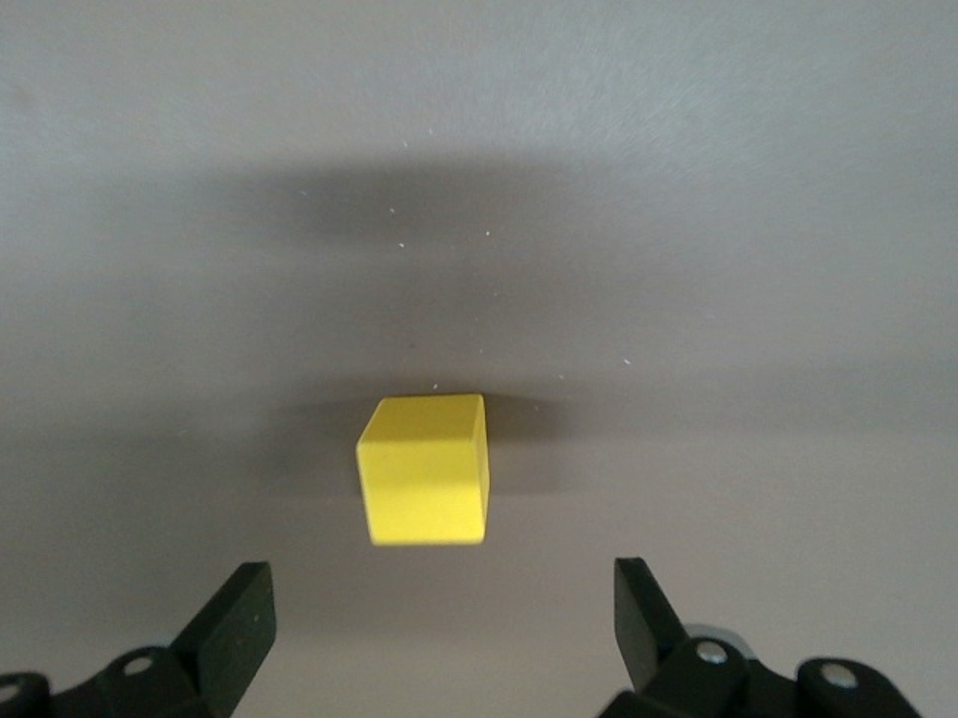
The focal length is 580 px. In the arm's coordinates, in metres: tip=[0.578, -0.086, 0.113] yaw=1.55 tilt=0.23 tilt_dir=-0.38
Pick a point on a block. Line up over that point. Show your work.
Block: pixel (425, 470)
Going straight down, the gripper lands at: (470, 438)
Error right in the picture ≈ -0.019 m
Error up in the picture ≈ -0.012 m
Picture right, in the arm's axes = (cos(yaw), sin(yaw)) = (cos(1.55), sin(1.55)) = (0.021, 1.000)
Picture up, in the arm's axes = (-sin(yaw), cos(yaw)) = (-1.000, 0.021)
Move = error right · picture right + error up · picture up = -0.019 · (0.021, 1.000) + (-0.012) · (-1.000, 0.021) = (0.012, -0.019) m
Goal = tip + move = (0.578, -0.086) + (0.012, -0.019) = (0.590, -0.105) m
Length of the move = √(0.012² + (-0.019)²) = 0.022 m
Already lined up (within 0.02 m)? 0.022 ≥ 0.02, so no
